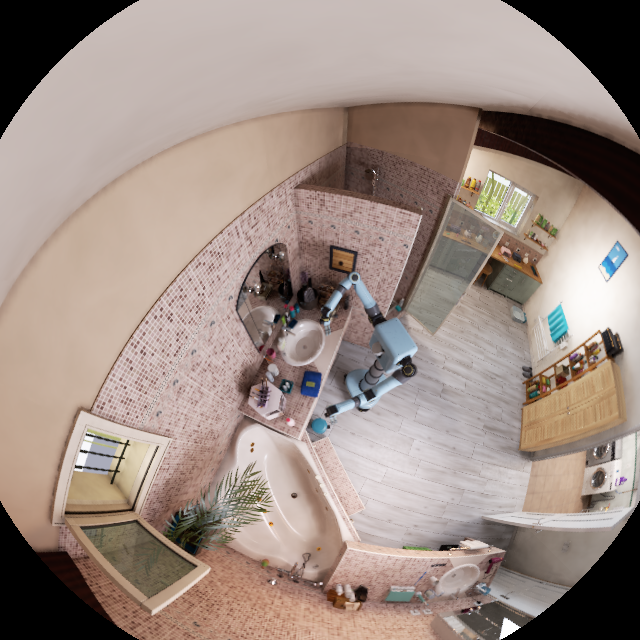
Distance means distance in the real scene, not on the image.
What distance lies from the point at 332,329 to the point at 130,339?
1.827 meters

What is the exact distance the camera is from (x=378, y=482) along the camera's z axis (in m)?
2.038

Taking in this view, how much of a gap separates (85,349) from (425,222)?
281.4 cm

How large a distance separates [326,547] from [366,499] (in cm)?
75.0

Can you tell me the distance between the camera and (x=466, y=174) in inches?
103.97

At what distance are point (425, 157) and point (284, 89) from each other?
193.5 centimetres

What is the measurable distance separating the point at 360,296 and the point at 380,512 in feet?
8.028

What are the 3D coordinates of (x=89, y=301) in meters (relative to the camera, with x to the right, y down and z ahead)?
(-0.761, -0.061, 0.445)

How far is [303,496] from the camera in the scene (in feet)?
6.130

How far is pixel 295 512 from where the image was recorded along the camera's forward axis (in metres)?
1.754

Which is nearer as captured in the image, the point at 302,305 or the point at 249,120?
the point at 249,120

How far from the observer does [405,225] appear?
4.680 ft

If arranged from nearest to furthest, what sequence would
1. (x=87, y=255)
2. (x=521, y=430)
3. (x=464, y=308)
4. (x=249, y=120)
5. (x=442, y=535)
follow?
(x=87, y=255) < (x=249, y=120) < (x=442, y=535) < (x=521, y=430) < (x=464, y=308)

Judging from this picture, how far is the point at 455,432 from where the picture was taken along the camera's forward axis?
90.50 inches

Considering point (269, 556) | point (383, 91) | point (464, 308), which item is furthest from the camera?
point (464, 308)

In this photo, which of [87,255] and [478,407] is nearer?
[87,255]

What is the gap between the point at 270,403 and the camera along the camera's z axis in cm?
155.6

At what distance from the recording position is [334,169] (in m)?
2.153

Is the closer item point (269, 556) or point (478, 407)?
point (269, 556)

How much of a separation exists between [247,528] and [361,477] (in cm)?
139.2

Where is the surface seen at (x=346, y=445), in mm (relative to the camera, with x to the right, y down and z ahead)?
(312, 1479, 2313)

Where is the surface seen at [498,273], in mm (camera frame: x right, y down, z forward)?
(3514, -915, 3304)

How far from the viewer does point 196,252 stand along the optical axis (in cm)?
89.6
